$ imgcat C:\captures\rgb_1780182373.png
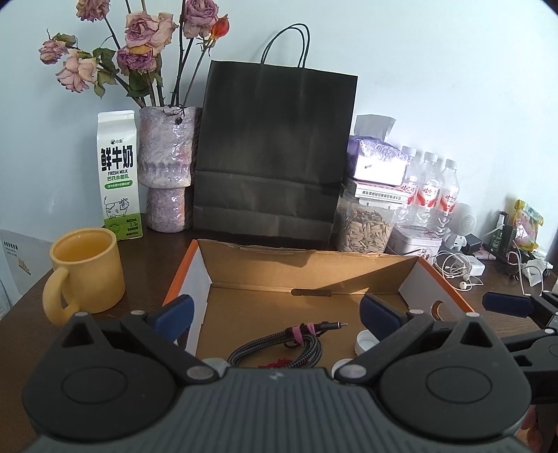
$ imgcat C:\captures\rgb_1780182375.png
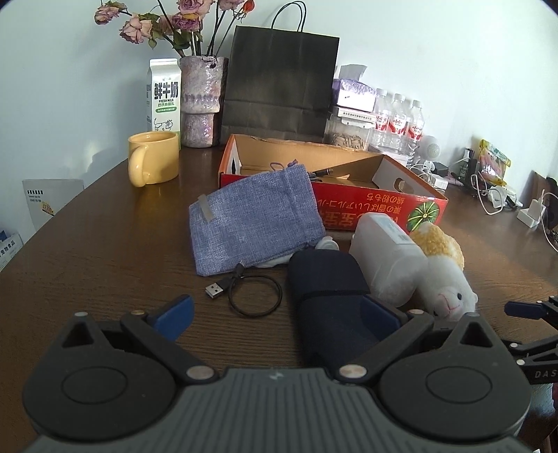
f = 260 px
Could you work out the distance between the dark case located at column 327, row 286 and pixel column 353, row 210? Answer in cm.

14.2 cm

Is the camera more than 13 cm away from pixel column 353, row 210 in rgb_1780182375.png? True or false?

True

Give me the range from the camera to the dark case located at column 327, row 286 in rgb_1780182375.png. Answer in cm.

21.3 cm

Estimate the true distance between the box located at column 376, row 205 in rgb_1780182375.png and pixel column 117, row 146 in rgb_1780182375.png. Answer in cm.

79.4 cm

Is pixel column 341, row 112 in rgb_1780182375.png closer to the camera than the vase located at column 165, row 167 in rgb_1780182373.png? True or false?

False

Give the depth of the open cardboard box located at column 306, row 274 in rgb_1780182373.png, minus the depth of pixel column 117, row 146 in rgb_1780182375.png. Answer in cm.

-35.4 cm

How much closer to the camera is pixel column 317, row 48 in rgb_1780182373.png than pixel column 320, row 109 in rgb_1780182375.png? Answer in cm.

14.2 cm

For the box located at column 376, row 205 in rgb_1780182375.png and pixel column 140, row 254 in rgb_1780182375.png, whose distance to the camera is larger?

The box located at column 376, row 205 in rgb_1780182375.png

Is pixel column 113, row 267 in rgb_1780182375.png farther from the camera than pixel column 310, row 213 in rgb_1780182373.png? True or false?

False

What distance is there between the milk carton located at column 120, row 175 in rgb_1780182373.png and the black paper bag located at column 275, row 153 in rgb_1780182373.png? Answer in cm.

26.9 cm

